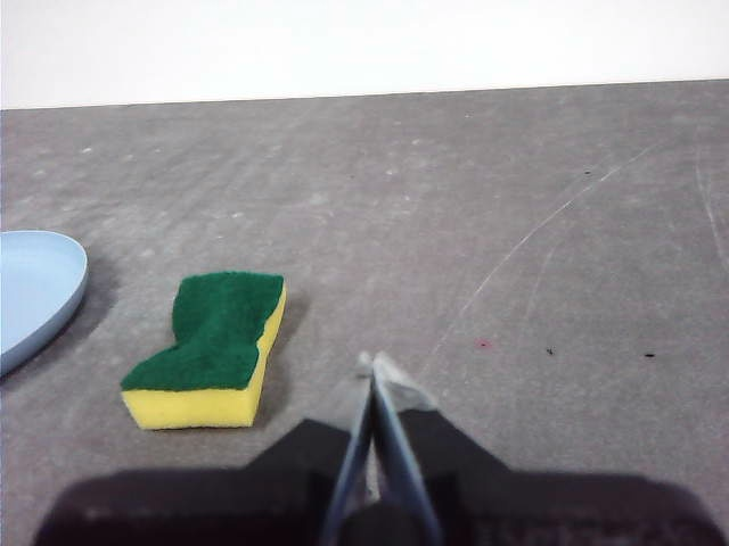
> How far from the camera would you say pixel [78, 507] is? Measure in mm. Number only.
53
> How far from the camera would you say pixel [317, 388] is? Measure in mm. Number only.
290
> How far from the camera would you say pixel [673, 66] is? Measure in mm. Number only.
676
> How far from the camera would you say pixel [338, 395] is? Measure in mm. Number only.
107
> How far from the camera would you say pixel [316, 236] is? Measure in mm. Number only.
432
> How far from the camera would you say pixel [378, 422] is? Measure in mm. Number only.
112
